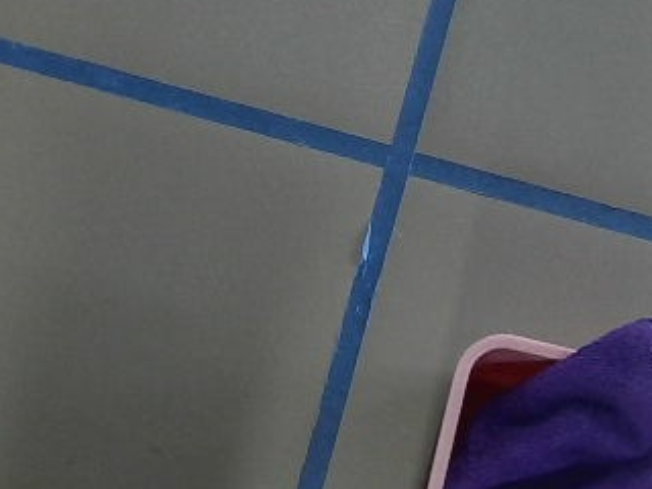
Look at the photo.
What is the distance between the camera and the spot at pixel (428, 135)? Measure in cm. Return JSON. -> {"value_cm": 39.9}
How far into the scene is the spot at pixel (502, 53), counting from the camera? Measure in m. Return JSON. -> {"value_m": 0.403}
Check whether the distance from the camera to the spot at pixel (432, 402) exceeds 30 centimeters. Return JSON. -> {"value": true}
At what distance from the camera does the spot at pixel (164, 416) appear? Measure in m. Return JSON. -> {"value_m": 0.387}
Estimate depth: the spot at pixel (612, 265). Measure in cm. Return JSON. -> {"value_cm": 38.9}
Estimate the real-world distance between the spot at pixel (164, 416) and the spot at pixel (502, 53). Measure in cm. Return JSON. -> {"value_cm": 20.7}
